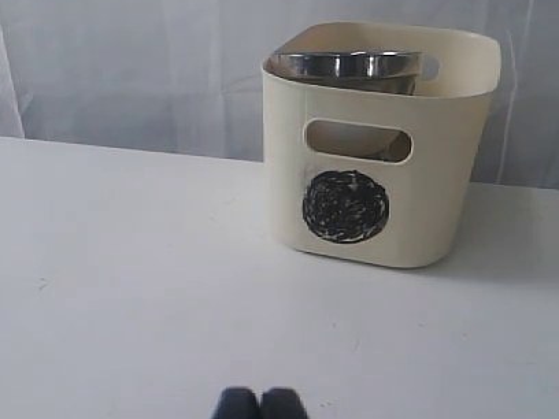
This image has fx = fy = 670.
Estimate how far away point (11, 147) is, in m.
0.838
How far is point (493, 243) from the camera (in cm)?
64.5
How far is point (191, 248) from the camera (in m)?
0.618
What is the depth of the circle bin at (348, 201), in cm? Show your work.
Physical size: about 18.0 cm
Edges: (265, 133), (475, 153)
Apparent size = sqrt((475 - 265)^2 + (153 - 133)^2) = 211 px
Distance = focal length * physical size / apparent size = 670 * 18.0 / 211 = 57.2 cm
